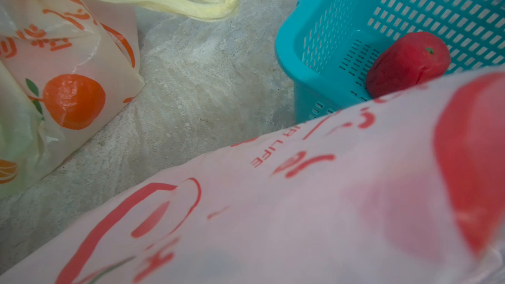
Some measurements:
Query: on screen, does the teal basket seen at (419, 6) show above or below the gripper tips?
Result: Above
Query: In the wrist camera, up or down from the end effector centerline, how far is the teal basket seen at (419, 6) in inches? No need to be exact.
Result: 5 in up
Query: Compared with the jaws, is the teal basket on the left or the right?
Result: Right
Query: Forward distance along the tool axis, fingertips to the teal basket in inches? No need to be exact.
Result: 9 in
